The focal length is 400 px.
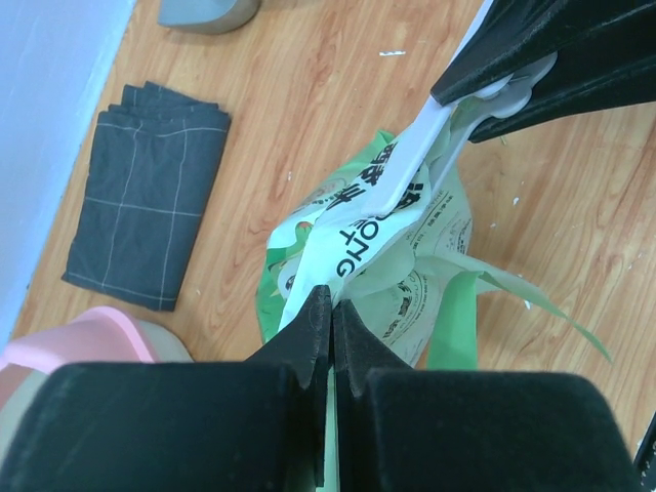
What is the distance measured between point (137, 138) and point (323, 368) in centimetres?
49.0

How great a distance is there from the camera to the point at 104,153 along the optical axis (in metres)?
0.50

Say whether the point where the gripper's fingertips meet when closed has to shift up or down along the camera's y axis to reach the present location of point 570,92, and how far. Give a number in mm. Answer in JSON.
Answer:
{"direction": "up", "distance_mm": 69}

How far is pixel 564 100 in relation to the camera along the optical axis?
0.428ft

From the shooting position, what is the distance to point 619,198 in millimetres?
295

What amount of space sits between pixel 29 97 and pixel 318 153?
1.340 ft

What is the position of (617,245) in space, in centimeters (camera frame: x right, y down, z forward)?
(20.9, -0.3, 29.2)

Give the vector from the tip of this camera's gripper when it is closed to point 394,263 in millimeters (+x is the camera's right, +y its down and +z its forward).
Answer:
(26, -12, 23)

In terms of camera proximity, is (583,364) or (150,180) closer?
(583,364)

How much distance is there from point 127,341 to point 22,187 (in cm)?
34.5

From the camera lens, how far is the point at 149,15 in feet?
1.77

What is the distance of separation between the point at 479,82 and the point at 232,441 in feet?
0.47

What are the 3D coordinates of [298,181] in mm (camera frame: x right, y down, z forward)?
(-36, -69, 410)

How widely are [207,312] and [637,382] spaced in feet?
1.27

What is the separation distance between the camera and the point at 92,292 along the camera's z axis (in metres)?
0.52

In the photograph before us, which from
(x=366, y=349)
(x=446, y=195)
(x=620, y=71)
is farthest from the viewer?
(x=446, y=195)

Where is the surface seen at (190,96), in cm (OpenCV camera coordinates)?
(-17.7, -18.8, 48.9)

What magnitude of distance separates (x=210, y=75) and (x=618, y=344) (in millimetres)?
491

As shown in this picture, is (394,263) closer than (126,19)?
Yes

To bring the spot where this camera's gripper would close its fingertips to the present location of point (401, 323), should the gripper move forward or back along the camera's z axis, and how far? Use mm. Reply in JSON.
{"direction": "forward", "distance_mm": 47}

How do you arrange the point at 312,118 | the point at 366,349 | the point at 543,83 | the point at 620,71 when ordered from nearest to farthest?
the point at 366,349 < the point at 620,71 < the point at 543,83 < the point at 312,118

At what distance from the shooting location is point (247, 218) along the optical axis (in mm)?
431

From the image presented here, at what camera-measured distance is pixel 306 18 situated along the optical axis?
43.2 centimetres

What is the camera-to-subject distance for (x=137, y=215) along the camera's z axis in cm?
46.2

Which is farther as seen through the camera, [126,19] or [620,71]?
[126,19]

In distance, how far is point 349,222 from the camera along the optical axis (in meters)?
0.15

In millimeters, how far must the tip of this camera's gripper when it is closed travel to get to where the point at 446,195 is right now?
90
